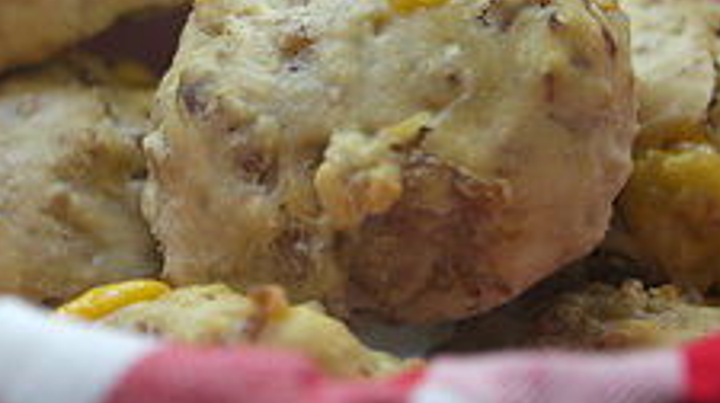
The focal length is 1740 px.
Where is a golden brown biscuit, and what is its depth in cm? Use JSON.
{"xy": [395, 123], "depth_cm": 21.9}
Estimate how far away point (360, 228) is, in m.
0.222
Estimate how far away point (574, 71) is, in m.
0.220
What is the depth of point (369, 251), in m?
0.224
